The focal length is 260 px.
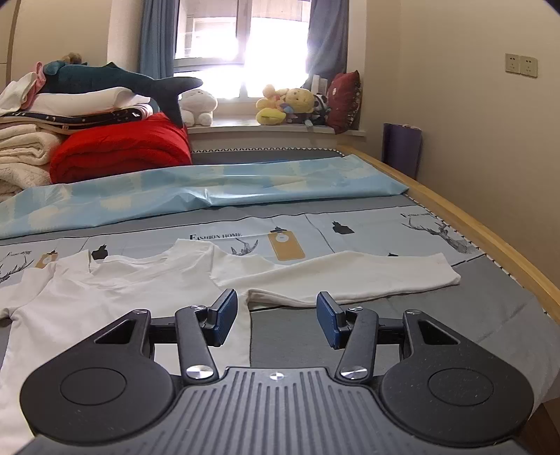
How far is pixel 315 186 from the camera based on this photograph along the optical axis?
88.3cm

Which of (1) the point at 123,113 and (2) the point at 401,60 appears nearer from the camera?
(1) the point at 123,113

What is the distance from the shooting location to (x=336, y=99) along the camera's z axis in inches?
53.93

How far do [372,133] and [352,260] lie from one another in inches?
46.21

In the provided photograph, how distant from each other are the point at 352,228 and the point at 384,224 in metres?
0.11

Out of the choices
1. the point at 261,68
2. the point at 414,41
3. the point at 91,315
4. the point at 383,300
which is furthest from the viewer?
the point at 261,68

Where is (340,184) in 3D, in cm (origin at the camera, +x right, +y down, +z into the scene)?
(21.8, -17.8, 89.7)

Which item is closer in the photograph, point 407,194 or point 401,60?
point 407,194

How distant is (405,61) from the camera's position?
1.17 m

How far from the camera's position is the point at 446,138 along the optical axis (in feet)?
3.47

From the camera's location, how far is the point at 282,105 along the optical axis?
1.39 metres

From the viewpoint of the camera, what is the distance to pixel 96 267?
0.47m

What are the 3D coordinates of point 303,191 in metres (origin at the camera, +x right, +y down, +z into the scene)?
(0.079, -0.134, 0.813)

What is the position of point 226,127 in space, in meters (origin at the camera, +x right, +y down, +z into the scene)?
(-0.273, -0.569, 1.294)

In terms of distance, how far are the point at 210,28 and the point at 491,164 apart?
2.23 m

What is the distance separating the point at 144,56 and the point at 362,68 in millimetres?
1491

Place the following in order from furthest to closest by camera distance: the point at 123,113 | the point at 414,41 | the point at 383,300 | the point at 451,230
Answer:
the point at 414,41 → the point at 123,113 → the point at 451,230 → the point at 383,300

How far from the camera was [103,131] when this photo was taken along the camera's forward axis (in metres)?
0.74

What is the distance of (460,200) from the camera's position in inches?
41.16

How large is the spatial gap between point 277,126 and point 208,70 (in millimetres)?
1070

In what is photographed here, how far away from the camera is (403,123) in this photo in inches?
52.29

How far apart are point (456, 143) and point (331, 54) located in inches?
46.02

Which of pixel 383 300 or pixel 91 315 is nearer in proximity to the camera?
pixel 91 315
